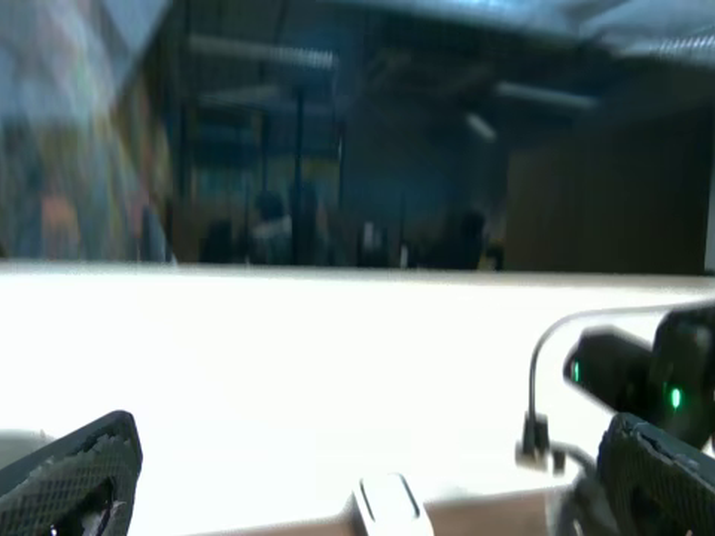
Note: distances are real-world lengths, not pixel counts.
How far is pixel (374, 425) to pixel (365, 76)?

About 553mm, straight-line.

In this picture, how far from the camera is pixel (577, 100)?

I'd say 885mm.

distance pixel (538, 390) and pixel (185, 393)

That's roughly 585mm.

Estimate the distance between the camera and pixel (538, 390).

About 844mm from the camera.

